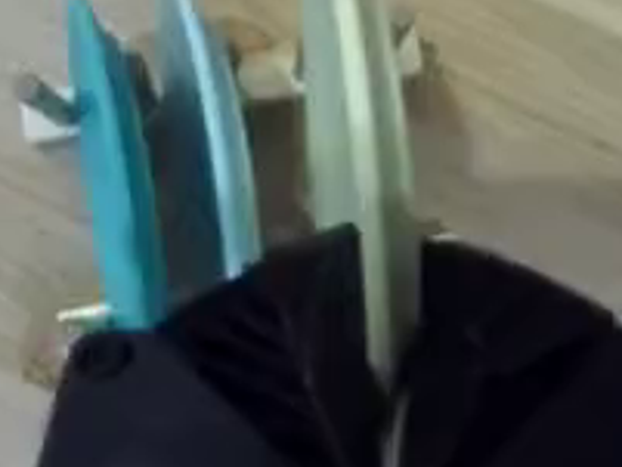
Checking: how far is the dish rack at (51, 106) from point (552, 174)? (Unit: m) 0.164 metres
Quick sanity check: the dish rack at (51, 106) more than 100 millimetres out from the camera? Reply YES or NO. YES
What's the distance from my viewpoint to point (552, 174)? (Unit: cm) 37.6 centimetres
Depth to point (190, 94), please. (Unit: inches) 10.6 inches
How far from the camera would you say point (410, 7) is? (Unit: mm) 375 millimetres
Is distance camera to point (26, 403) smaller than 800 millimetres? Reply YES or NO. YES
